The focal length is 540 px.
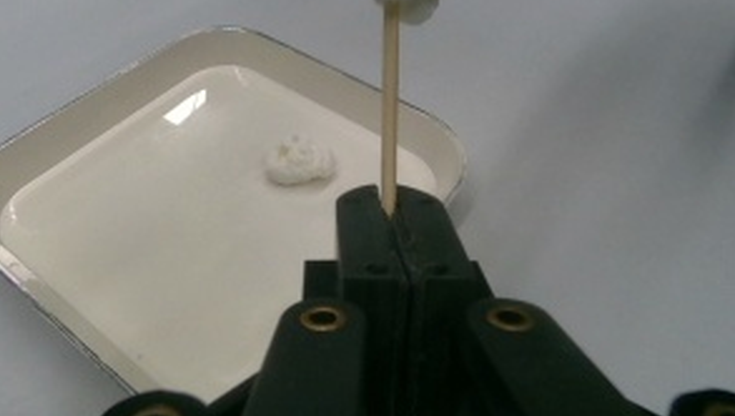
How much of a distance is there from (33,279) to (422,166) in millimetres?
152

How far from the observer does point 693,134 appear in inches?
10.14

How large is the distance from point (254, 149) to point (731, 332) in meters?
0.19

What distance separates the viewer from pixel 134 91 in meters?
0.23

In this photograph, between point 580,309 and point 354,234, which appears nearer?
point 354,234

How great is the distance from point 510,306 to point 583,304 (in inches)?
5.23

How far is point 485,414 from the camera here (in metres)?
0.07

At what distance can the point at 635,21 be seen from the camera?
0.32 meters

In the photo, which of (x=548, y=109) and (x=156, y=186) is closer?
(x=156, y=186)

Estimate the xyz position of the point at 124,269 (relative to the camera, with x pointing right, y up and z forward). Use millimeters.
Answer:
(-86, -22, 186)

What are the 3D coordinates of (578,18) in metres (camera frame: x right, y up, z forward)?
(0.119, 0.107, 0.314)

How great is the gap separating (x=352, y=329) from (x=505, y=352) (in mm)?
19

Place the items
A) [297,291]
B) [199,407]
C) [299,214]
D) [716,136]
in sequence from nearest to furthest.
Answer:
[199,407] → [297,291] → [299,214] → [716,136]

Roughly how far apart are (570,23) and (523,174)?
0.420ft

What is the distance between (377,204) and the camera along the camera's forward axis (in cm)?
11.3

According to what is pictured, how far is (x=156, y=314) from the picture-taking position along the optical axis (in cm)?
17.7

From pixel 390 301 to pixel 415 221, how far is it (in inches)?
0.85

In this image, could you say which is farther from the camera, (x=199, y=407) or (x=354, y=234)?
(x=354, y=234)

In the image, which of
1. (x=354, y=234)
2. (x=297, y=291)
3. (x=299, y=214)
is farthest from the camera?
(x=299, y=214)

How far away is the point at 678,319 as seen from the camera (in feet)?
0.64

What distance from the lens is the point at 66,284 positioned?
0.593 feet

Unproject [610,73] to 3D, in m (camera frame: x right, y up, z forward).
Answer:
(0.122, 0.068, 0.283)

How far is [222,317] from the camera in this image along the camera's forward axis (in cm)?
17.8
